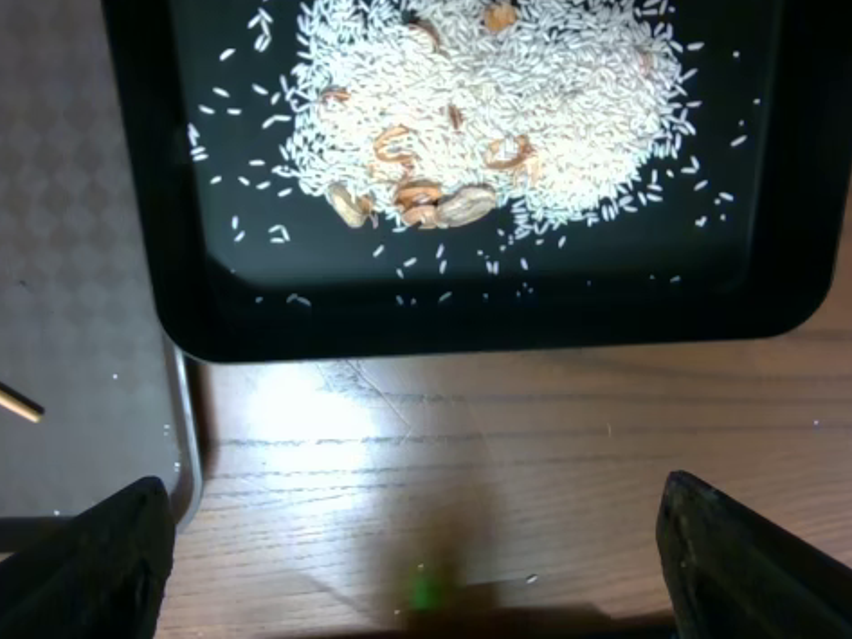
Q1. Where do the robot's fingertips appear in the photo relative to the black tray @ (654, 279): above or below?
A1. below

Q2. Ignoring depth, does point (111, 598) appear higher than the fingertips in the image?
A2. no

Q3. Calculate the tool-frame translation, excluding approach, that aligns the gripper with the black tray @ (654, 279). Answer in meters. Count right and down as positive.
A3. 0.116, 0.028

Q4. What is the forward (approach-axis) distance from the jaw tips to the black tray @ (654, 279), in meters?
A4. 0.182

